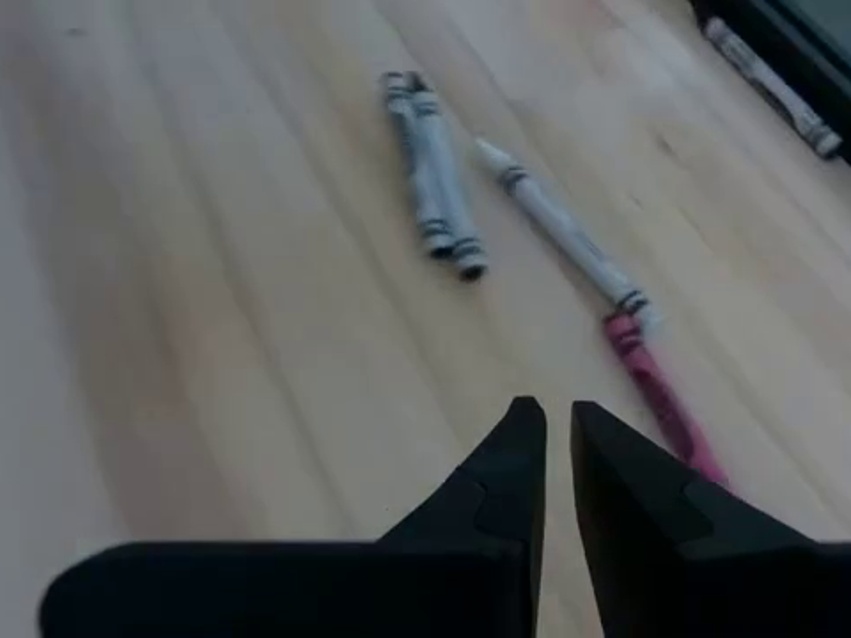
Prompt: After rotating this photo by 360 degrees, is the pink crayon at column 681, row 427 to the left or right of the grey crayon at column 433, row 224?
Response: right

Prompt: Treating the image as a 2D array with row 0 at the bottom, is the grey crayon at column 433, row 224 in a higher-numbered row than the pink crayon at column 681, row 427?
Response: yes

Prompt: Which side should I shove the pink crayon at column 681, row 427 from, left or right, so it slides out of the frame across the closer side edge?
Response: left

Prompt: If you swept your eyes down from the top edge of the picture, which of the pink crayon at column 681, row 427 or the grey crayon at column 433, row 224 would you come to first?
Response: the grey crayon

